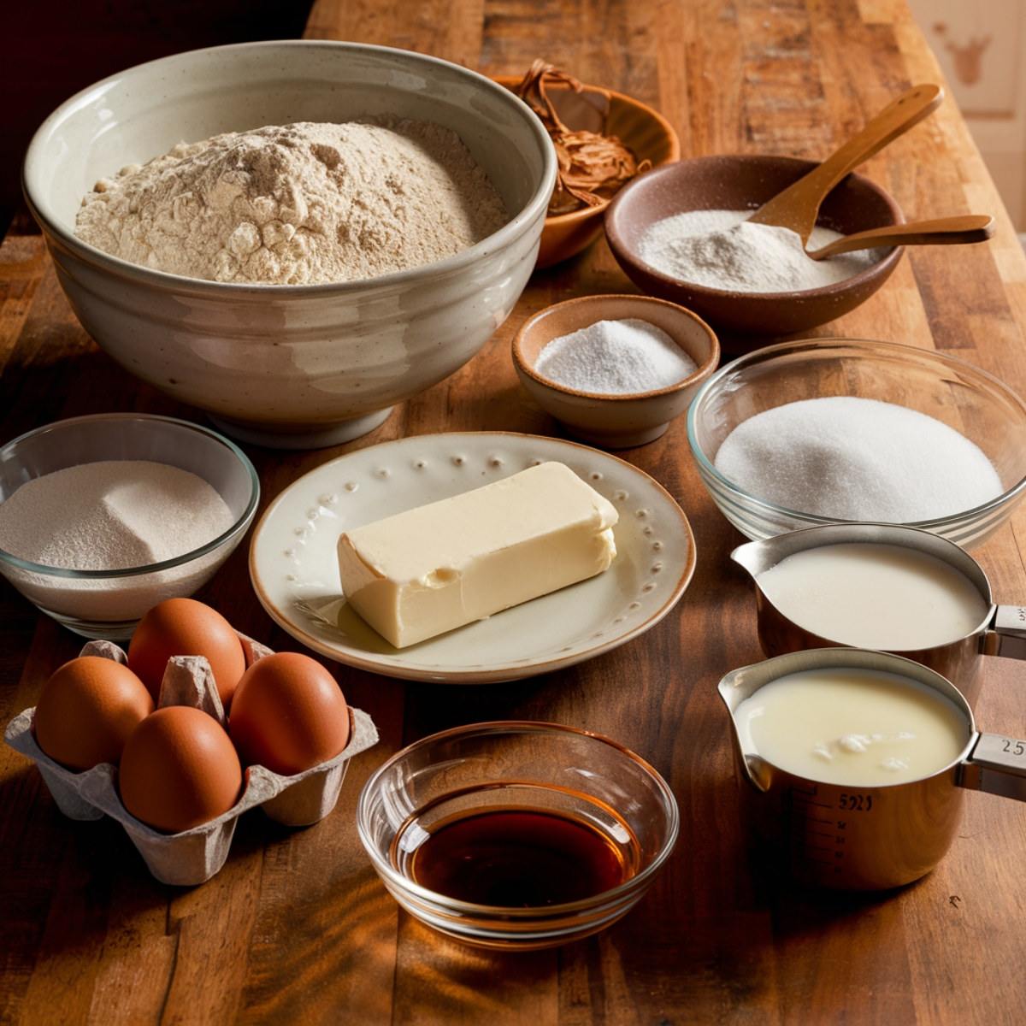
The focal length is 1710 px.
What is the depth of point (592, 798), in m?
0.66
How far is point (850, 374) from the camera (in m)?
0.87
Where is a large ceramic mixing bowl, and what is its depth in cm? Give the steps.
Pixel: (291, 327)
Endpoints: (36, 216), (537, 253)
Size in pixels = sqrt((537 - 36)^2 + (253 - 216)^2) = 502 px
Real size: about 23.5 cm
Distance = focal length * real size / size in pixels = 1710 * 23.5 / 502 = 80.0 cm
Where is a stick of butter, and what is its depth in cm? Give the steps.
Pixel: (476, 553)
Endpoints: (347, 594), (614, 510)
Size in pixels = sqrt((614 - 347)^2 + (594 - 510)^2) = 280 px
Real size: about 11.9 cm
Distance = focal length * real size / size in pixels = 1710 * 11.9 / 280 = 72.7 cm
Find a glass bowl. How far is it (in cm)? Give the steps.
Pixel: (528, 790)
Endpoints: (356, 817), (676, 824)
Size in pixels = sqrt((676 - 356)^2 + (824 - 817)^2) = 320 px
Real size: about 12.2 cm
Distance = focal length * real size / size in pixels = 1710 * 12.2 / 320 = 65.2 cm
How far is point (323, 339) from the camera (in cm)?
76.2
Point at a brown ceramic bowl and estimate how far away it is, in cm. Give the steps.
Pixel: (747, 195)
Endpoints: (605, 215), (899, 258)
Size in pixels = sqrt((899 - 605)^2 + (258 - 215)^2) = 297 px
Real size: about 16.8 cm
Distance = focal length * real size / size in pixels = 1710 * 16.8 / 297 = 96.7 cm
